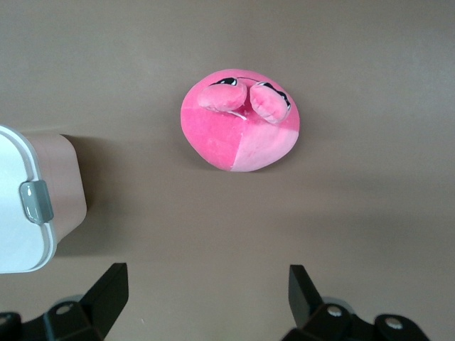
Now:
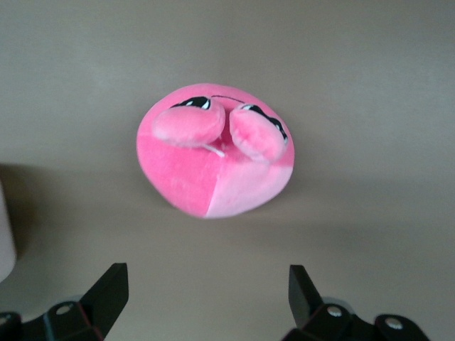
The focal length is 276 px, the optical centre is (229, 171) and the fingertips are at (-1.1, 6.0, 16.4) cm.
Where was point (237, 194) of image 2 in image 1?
[256, 149]
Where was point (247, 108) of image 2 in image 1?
[261, 84]
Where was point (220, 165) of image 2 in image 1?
[243, 126]
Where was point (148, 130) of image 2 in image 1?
[190, 104]
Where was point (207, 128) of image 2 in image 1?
[235, 97]
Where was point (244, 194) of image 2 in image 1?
[260, 149]
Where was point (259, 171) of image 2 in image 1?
[271, 131]
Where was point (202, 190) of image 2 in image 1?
[230, 145]
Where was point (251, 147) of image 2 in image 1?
[264, 110]
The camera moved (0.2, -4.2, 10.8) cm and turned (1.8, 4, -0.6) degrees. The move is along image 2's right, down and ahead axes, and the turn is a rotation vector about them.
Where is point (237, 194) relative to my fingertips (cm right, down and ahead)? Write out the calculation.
In image 1: (256, 149)
Lens distortion: small
With the camera's turn undone = (256, 149) rotated by (-1.8, -4, 0.6) degrees = (237, 158)
Parallax in y = 158 - 194 = -36 px
Pixels from centre = 158 - 171 = -13 px
Depth = (focal length * move down - pixels from centre * move ahead) / parallax = (276 * (-4.2) - (-13) * 10.8) / (-36) = (-1159.2 - (-140.4)) / (-36) = -1018.8 / (-36) = 28.3 cm
Right of the camera = (x - centre x) * depth / focal length = (237 - 229) * 28.3 / 276 = 0.8 cm
Down from the camera = (y - centre y) * depth / focal length = (194 - 171) * 28.3 / 276 = 2.4 cm
Offset = (right, down, depth) - fingertips = (0.8, 2.4, 28.3) - (-1.1, 6.0, 16.4) = (1.9, -3.6, 11.9) cm
Between the fingers? no
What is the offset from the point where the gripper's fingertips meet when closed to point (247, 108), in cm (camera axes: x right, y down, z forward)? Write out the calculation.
In image 1: (261, 84)
Lens distortion: small
With the camera's turn undone = (261, 84) rotated by (-1.8, -4, 0.6) degrees = (242, 94)
Parallax in y = 94 - 108 = -14 px
Pixels from centre = 94 - 171 = -77 px
Depth = (focal length * move down - pixels from centre * move ahead) / parallax = (276 * (-4.2) - (-77) * 10.8) / (-14) = (-1159.2 - (-831.6)) / (-14) = -327.6 / (-14) = 23.4 cm
Right of the camera = (x - centre x) * depth / focal length = (247 - 229) * 23.4 / 276 = 1.5 cm
Down from the camera = (y - centre y) * depth / focal length = (108 - 171) * 23.4 / 276 = -5.3 cm
Offset = (right, down, depth) - fingertips = (1.5, -5.3, 23.4) - (-1.1, 6.0, 16.4) = (2.6, -11.3, 7.0) cm
Between the fingers? no
